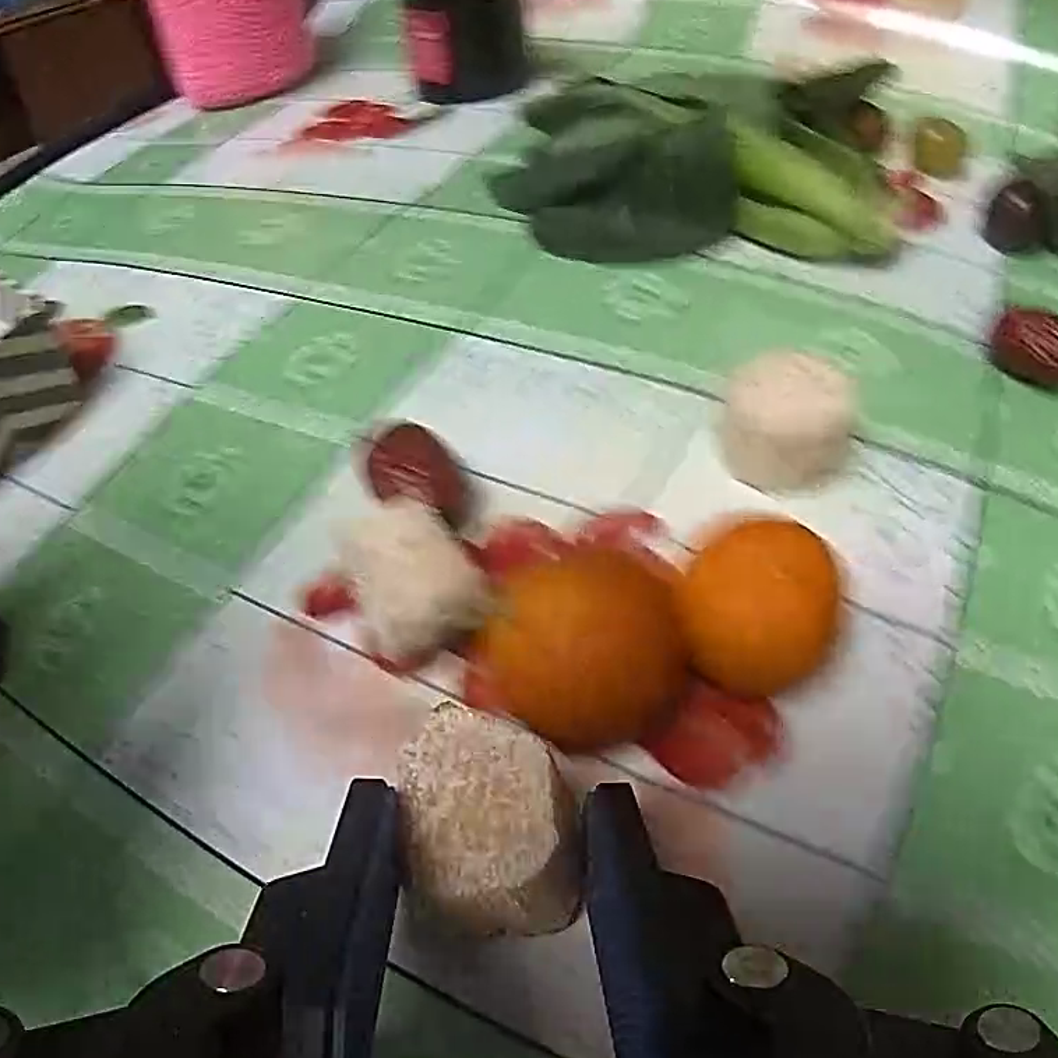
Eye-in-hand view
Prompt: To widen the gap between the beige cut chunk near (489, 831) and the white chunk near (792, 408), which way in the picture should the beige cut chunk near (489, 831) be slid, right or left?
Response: Left

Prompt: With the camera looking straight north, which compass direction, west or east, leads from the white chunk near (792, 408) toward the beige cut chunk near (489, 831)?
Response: West

